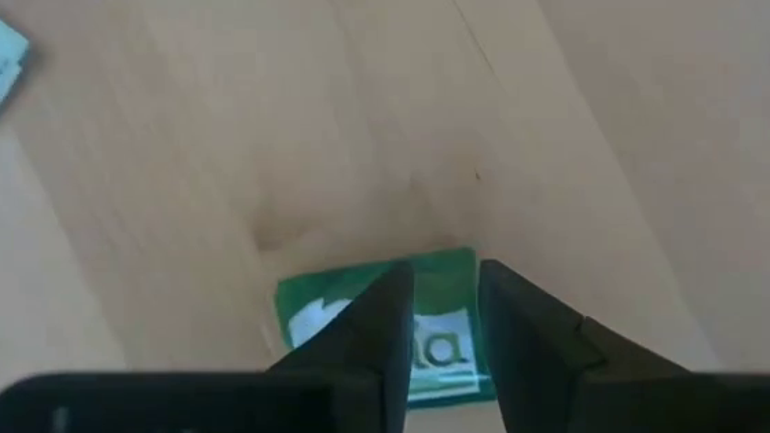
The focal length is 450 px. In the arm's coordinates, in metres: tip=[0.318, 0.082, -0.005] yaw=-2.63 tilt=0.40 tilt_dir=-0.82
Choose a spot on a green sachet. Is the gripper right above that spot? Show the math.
Green sachet: at (443, 325)
Where the gripper would land: (448, 282)
Offset right in the picture: about -0.001 m
Offset up in the picture: about -0.011 m
Picture right, in the arm's axes = (cos(yaw), sin(yaw)) = (cos(-2.63), sin(-2.63)) = (-0.872, -0.490)
Picture up, in the arm's axes = (-sin(yaw), cos(yaw)) = (0.490, -0.872)
Move = offset right * picture right + offset up * picture up = -0.001 * (-0.872, -0.490) + (-0.011) * (0.490, -0.872) = (-0.005, 0.010) m
Target = tip + move = (0.318, 0.082) + (-0.005, 0.010) = (0.313, 0.092) m
Distance to move = sqrt((-0.005)^2 + 0.010^2) = 0.011 m
Lined up (within 0.02 m)? 0.011 < 0.02, so yes
